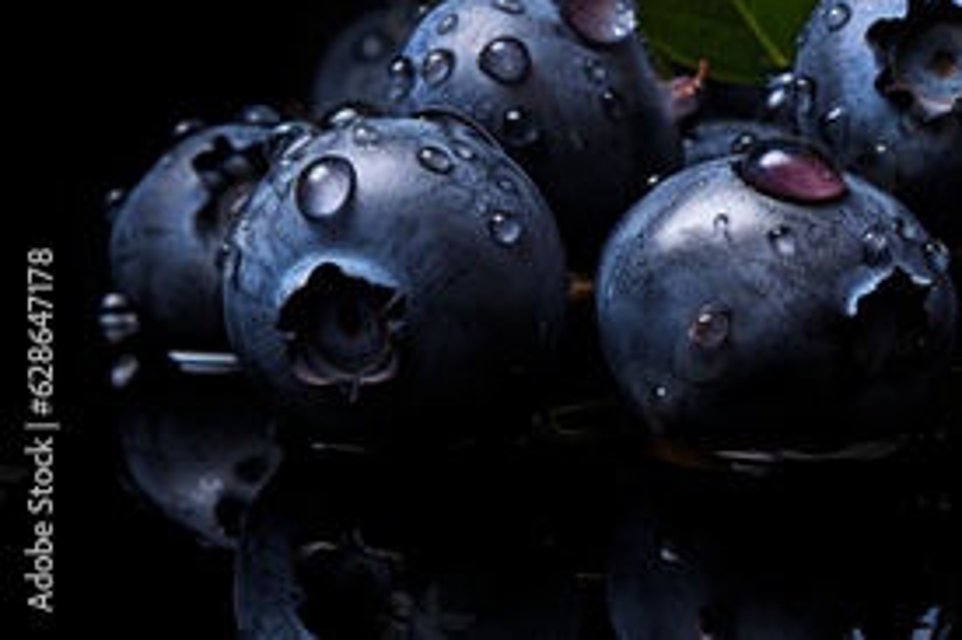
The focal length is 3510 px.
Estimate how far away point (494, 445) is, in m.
0.17
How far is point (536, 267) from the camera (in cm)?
15.9
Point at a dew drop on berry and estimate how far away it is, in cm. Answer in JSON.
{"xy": [792, 169], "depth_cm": 15.7}
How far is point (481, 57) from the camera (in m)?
0.17
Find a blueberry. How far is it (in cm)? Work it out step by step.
Position in the image: (774, 306)
Edges: (599, 285), (953, 326)
Size in pixels = √((953 − 599)² + (326 − 285)²) = 356 px
Physical size ≈ 1.6 cm
Distance = focal length × physical size ÷ size in pixels = 3510 × 1.6 ÷ 356 = 15.8 cm
